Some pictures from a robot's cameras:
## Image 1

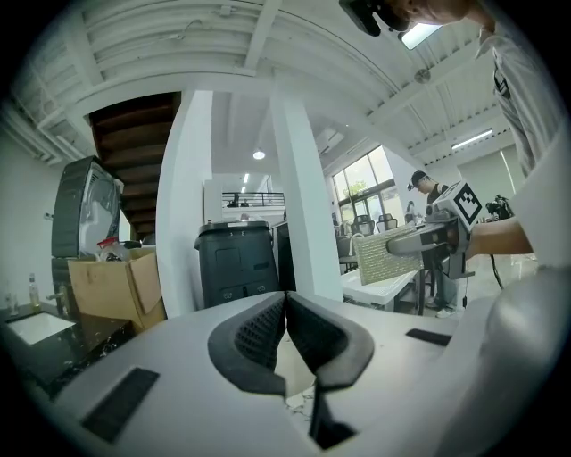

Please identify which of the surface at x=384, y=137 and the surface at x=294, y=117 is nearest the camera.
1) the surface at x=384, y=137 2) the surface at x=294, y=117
2) the surface at x=294, y=117
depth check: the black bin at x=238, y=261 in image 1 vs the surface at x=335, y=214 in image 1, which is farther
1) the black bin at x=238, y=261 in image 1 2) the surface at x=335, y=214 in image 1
2) the surface at x=335, y=214 in image 1
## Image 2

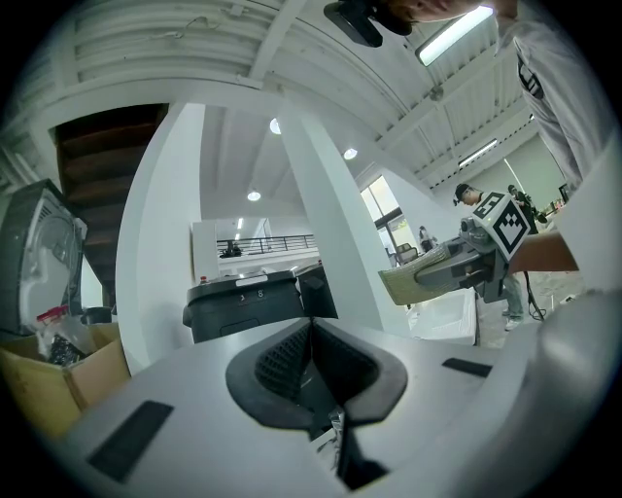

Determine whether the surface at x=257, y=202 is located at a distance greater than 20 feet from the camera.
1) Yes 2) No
2) No
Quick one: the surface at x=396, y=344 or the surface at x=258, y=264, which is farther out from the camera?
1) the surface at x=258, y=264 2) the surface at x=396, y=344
1) the surface at x=258, y=264
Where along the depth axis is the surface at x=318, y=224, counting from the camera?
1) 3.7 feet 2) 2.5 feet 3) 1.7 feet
2) 2.5 feet
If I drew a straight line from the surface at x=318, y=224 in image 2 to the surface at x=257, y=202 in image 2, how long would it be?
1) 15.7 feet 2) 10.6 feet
1) 15.7 feet
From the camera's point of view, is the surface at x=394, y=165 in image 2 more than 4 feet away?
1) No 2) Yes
2) Yes
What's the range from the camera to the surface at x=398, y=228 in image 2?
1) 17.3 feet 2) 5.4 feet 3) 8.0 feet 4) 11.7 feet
1) 17.3 feet
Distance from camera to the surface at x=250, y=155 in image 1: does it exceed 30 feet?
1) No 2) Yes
1) No
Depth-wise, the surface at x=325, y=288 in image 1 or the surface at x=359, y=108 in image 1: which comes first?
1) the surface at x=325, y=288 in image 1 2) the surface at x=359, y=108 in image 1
1) the surface at x=325, y=288 in image 1
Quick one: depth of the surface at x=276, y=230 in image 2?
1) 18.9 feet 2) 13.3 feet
1) 18.9 feet
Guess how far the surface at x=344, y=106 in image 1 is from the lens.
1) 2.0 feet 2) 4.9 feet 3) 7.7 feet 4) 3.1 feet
2) 4.9 feet
